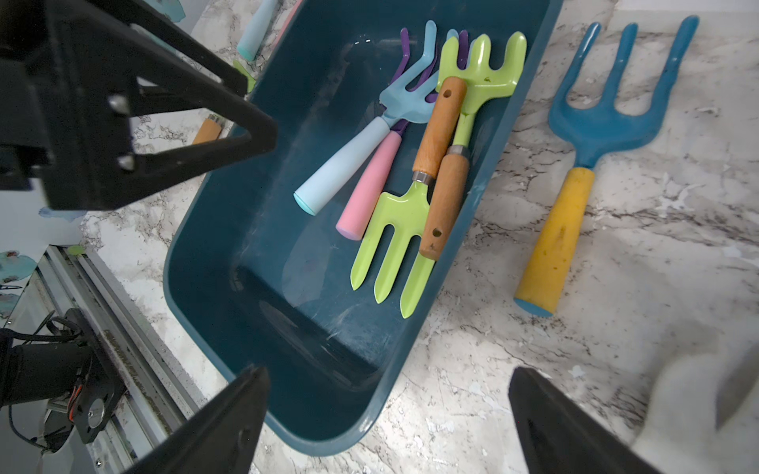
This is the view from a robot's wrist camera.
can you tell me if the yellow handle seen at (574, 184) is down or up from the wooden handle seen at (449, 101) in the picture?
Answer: down
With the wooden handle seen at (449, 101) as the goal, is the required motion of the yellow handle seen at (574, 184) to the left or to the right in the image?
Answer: left
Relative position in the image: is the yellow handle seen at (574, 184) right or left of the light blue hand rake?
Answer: right
